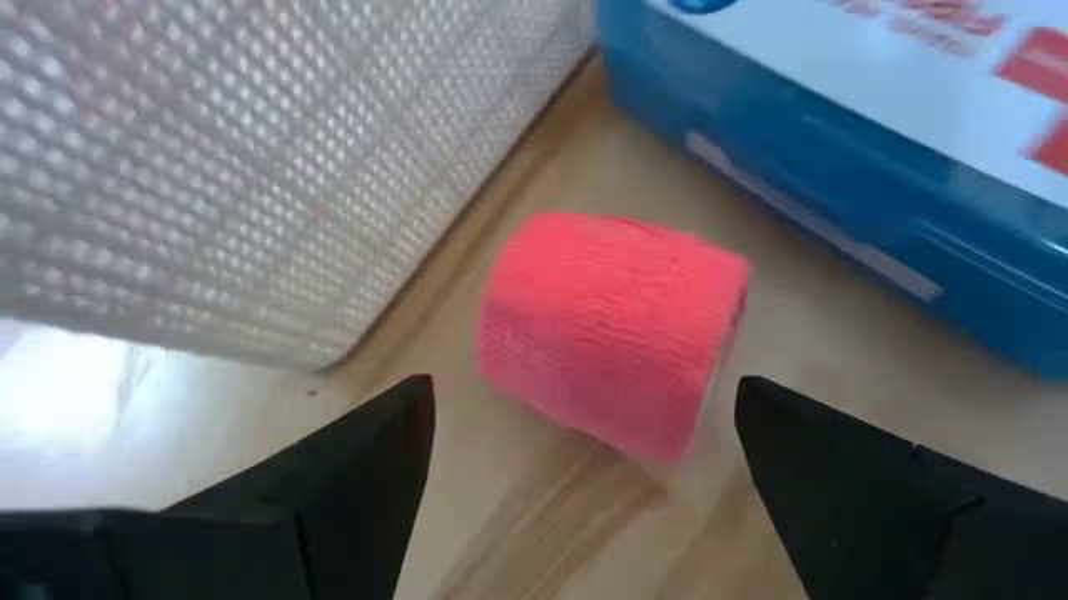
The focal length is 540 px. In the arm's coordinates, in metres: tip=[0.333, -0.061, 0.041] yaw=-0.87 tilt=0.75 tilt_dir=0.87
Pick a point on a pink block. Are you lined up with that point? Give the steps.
Pink block: at (609, 330)
Where the gripper would land if it went straight down: (589, 401)
Gap right in the picture ≈ 0.006 m
Gap up in the picture ≈ 0.012 m
Picture right, in the arm's axes = (cos(yaw), sin(yaw)) = (cos(-0.87), sin(-0.87)) = (0.645, -0.764)
Picture up, in the arm's axes = (-sin(yaw), cos(yaw)) = (0.764, 0.645)
Move = gap right × picture right + gap up × picture up = 0.006 × (0.645, -0.764) + 0.012 × (0.764, 0.645) = (0.013, 0.003) m
Goal = tip + move = (0.333, -0.061) + (0.013, 0.003) = (0.346, -0.058) m
Length of the move = √(0.013² + 0.003²) = 0.013 m
Lined up (within 0.02 m)? 0.013 < 0.02, so yes
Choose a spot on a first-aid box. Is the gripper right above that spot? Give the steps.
First-aid box: at (868, 150)
Where the gripper would land if it went straight down: (589, 401)
Gap right in the picture ≈ 0.063 m
Gap up in the picture ≈ 0.049 m
Picture right, in the arm's axes = (cos(yaw), sin(yaw)) = (cos(-0.87), sin(-0.87)) = (0.645, -0.764)
Picture up, in the arm's axes = (-sin(yaw), cos(yaw)) = (0.764, 0.645)
Move = gap right × picture right + gap up × picture up = 0.063 × (0.645, -0.764) + 0.049 × (0.764, 0.645) = (0.078, -0.017) m
Goal = tip + move = (0.333, -0.061) + (0.078, -0.017) = (0.411, -0.078) m
Length of the move = √(0.078² + (-0.017)²) = 0.080 m
Lined up (within 0.02 m)? 0.080 ≥ 0.02, so no
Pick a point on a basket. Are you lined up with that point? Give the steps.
Basket: at (251, 167)
Where the gripper would land if it went straight down: (589, 401)
Gap right in the picture ≈ -0.062 m
Gap up in the picture ≈ 0.042 m
Picture right, in the arm's axes = (cos(yaw), sin(yaw)) = (cos(-0.87), sin(-0.87)) = (0.645, -0.764)
Picture up, in the arm's axes = (-sin(yaw), cos(yaw)) = (0.764, 0.645)
Move = gap right × picture right + gap up × picture up = -0.062 × (0.645, -0.764) + 0.042 × (0.764, 0.645) = (-0.008, 0.074) m
Goal = tip + move = (0.333, -0.061) + (-0.008, 0.074) = (0.325, 0.013) m
Length of the move = √((-0.008)² + 0.074²) = 0.074 m
Lined up (within 0.02 m)? 0.074 ≥ 0.02, so no
